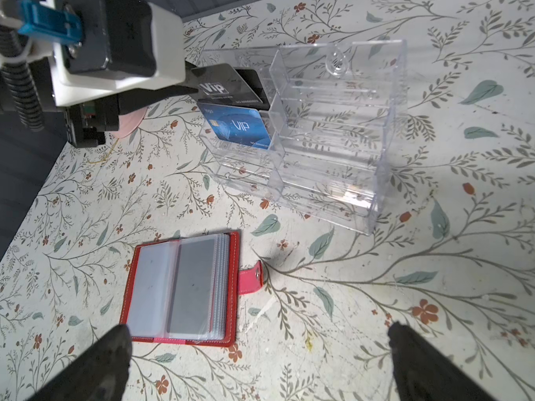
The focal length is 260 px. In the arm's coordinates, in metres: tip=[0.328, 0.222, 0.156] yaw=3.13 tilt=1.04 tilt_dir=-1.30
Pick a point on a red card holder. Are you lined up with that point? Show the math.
Red card holder: at (231, 307)
Spot straight below the gripper: (344, 346)
Gap right in the picture: about -0.102 m
Gap up in the picture: about 0.031 m
Picture right, in the arm's axes = (cos(yaw), sin(yaw)) = (cos(3.13), sin(3.13)) = (-1.000, 0.012)
Picture up, in the arm's axes = (-sin(yaw), cos(yaw)) = (-0.012, -1.000)
Move = gap right * picture right + gap up * picture up = -0.102 * (-1.000, 0.012) + 0.031 * (-0.012, -1.000) = (0.102, -0.032) m
Target = tip + move = (0.328, 0.222) + (0.102, -0.032) = (0.430, 0.190) m
Distance to move = sqrt(0.102^2 + (-0.032)^2) = 0.107 m
Lined up (within 0.02 m)? 0.107 >= 0.02, so no
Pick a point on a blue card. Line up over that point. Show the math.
Blue card: at (239, 127)
Spot straight below the gripper: (344, 346)
Gap right in the picture: about -0.068 m
Gap up in the picture: about 0.183 m
Picture right, in the arm's axes = (cos(yaw), sin(yaw)) = (cos(3.13), sin(3.13)) = (-1.000, 0.012)
Picture up, in the arm's axes = (-sin(yaw), cos(yaw)) = (-0.012, -1.000)
Move = gap right * picture right + gap up * picture up = -0.068 * (-1.000, 0.012) + 0.183 * (-0.012, -1.000) = (0.066, -0.184) m
Target = tip + move = (0.328, 0.222) + (0.066, -0.184) = (0.394, 0.038) m
Distance to move = sqrt(0.066^2 + (-0.184)^2) = 0.195 m
Lined up before the move (within 0.02 m)? 0.195 >= 0.02, so no
